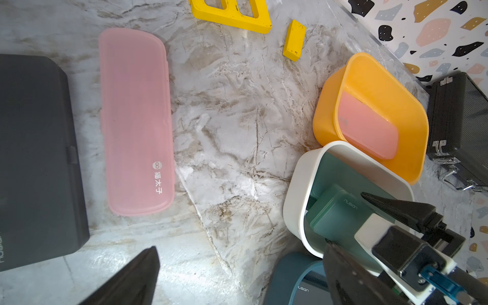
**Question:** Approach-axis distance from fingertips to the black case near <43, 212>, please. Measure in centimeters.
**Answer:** Around 6.8 cm to go.

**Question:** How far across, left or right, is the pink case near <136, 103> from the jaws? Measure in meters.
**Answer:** From here, 0.130 m left.

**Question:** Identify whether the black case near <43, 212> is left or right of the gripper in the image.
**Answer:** Left.

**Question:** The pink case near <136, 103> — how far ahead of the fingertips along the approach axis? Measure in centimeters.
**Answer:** Estimated 15.7 cm.

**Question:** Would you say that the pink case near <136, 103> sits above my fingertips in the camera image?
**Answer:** Yes.

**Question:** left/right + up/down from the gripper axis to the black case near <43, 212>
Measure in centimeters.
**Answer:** It's 19.9 cm left and 3.4 cm down.

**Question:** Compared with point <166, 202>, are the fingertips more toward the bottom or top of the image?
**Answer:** The fingertips are nearer the bottom of the image than point <166, 202>.

